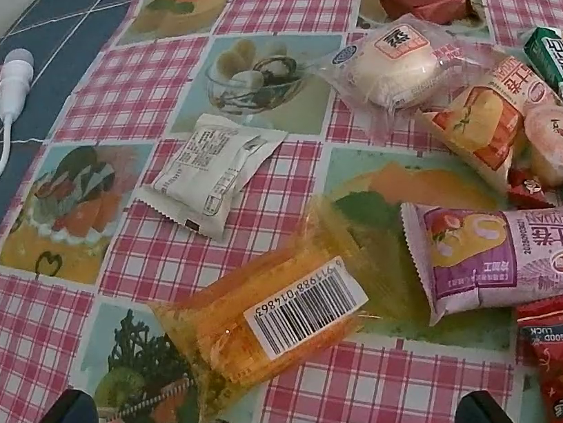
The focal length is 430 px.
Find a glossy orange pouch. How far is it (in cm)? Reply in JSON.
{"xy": [276, 320], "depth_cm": 19.1}
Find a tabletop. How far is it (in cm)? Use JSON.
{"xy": [331, 406], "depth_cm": 20.6}
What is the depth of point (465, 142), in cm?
22.6
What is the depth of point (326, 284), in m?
0.195
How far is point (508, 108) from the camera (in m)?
0.216
